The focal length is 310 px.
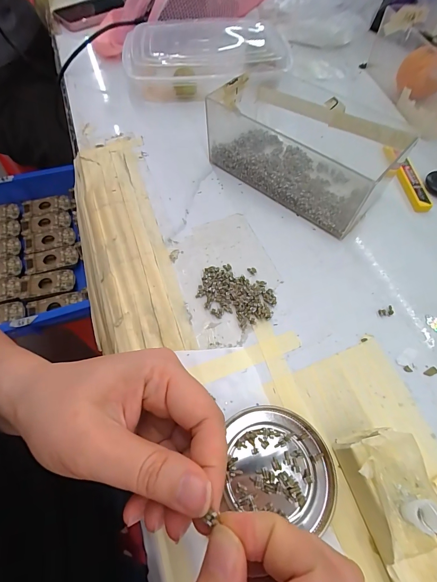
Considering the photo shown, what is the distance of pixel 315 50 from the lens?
0.474 m

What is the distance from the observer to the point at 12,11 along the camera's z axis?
0.649 metres

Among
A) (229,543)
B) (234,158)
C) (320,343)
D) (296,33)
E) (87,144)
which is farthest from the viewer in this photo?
(296,33)

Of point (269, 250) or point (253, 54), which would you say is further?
point (253, 54)

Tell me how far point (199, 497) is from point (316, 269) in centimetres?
21.2

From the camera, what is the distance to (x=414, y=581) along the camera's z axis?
14.9 cm

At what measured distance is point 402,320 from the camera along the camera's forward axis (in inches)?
10.03

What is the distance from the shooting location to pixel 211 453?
13.7 cm

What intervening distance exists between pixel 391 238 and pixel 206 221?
183mm

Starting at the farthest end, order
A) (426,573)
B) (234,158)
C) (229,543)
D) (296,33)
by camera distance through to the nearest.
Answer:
(296,33) > (234,158) > (426,573) > (229,543)

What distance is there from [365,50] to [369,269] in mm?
391

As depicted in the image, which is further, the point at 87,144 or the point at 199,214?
the point at 87,144

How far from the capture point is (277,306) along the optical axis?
0.854 feet

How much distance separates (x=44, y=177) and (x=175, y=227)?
53.6 cm

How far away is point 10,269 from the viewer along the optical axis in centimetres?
60.2

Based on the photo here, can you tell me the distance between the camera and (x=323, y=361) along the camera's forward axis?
0.776 ft

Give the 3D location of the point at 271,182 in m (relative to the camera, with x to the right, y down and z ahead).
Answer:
(0.053, -0.110, 0.309)

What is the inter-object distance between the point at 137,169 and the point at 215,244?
0.453 ft

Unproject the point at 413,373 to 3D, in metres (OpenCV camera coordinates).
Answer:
(0.149, 0.063, 0.233)

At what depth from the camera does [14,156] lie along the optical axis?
0.766 m

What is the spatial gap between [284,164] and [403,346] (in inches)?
8.37

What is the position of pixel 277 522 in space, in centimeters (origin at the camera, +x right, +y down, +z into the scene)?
(2.3, 8.9, 11.7)

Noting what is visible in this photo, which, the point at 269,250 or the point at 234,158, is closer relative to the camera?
the point at 269,250
